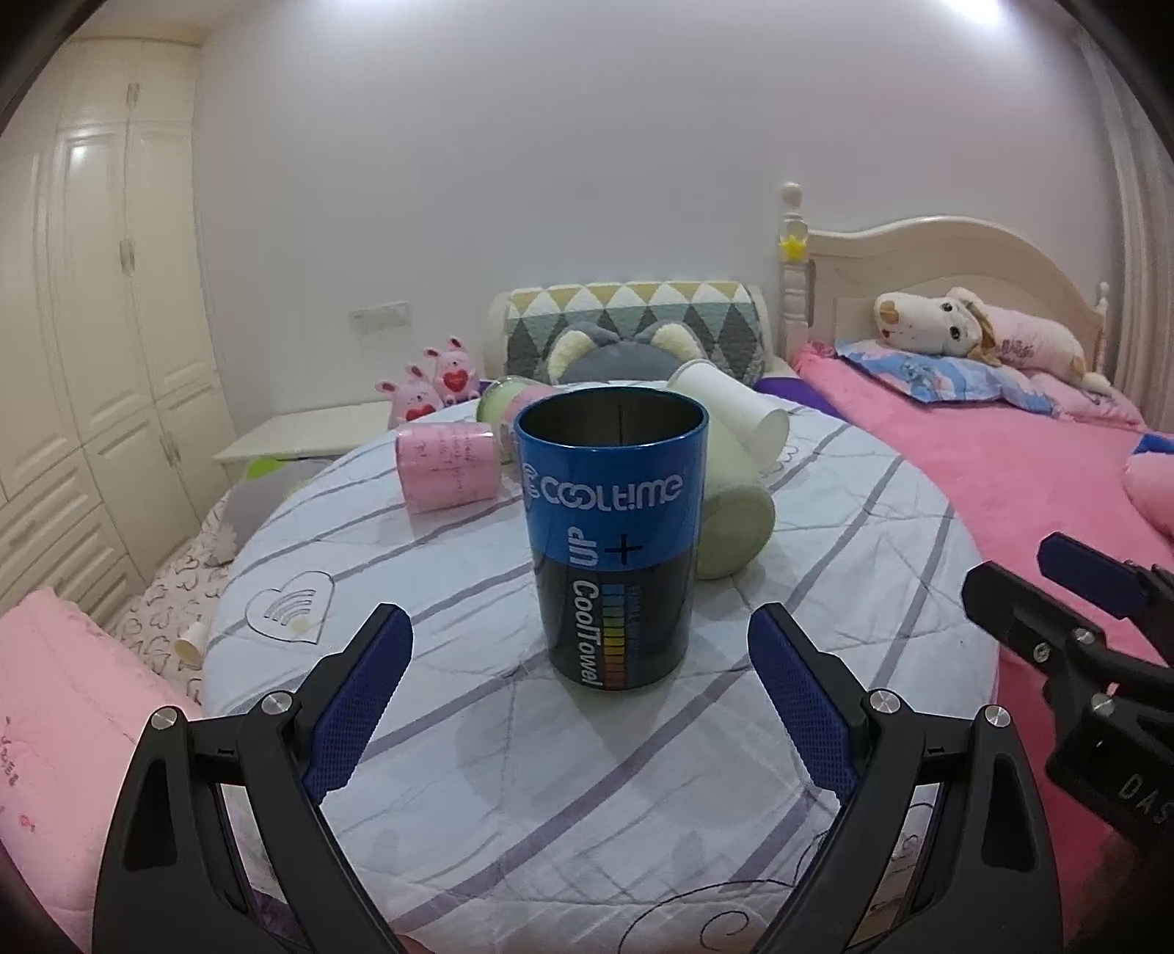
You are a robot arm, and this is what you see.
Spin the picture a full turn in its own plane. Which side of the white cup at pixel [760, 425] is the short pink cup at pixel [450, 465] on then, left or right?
left
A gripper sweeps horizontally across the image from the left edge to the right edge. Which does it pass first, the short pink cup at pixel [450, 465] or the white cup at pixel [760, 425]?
the short pink cup
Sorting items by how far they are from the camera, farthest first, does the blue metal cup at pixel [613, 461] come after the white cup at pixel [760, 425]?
yes
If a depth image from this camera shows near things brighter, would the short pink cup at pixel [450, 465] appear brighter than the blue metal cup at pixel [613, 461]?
no
